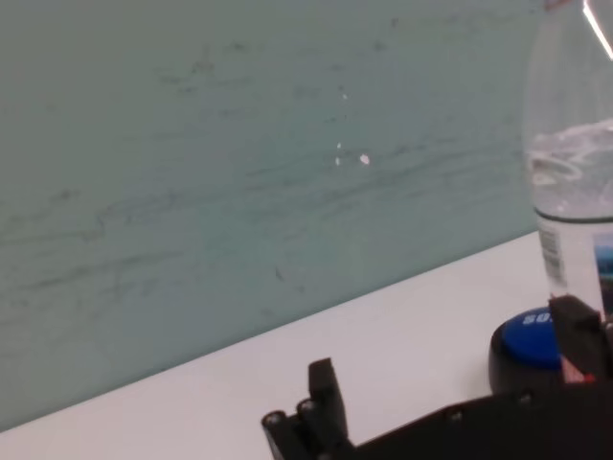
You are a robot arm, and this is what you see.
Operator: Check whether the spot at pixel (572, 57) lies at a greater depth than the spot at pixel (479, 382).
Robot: No.
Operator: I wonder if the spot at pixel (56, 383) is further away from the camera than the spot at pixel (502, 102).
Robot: No.
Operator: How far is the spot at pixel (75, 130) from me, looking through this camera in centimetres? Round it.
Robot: 44
